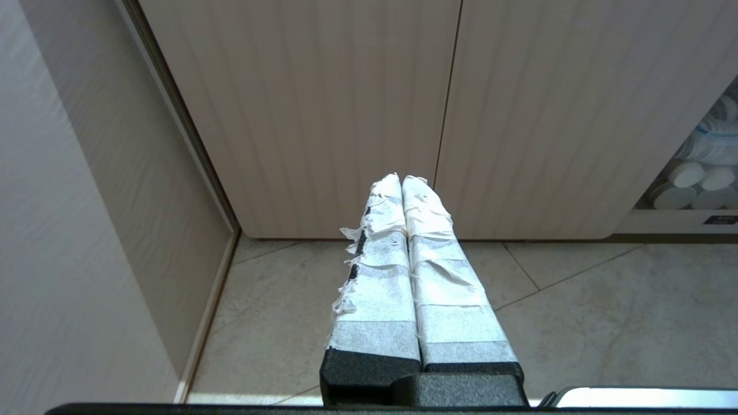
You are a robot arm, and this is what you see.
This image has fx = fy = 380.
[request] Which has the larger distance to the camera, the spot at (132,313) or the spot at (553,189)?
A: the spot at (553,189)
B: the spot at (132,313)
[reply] A
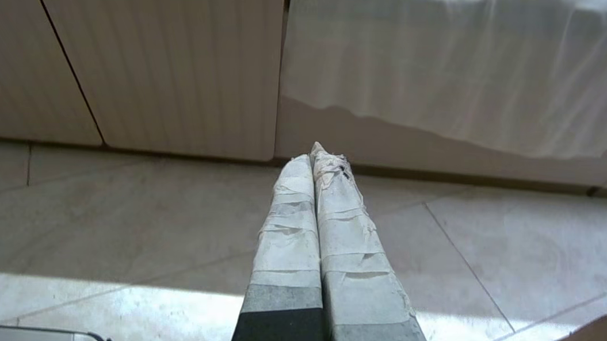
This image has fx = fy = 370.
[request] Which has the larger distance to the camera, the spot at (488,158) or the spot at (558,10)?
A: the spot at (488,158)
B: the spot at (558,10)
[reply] A
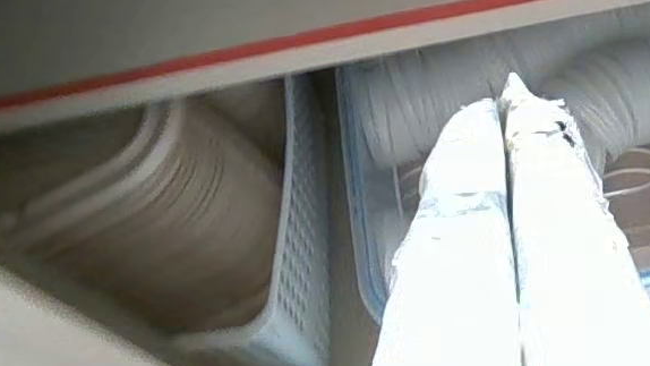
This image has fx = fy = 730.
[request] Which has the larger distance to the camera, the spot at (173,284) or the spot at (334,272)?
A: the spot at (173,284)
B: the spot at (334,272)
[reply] B
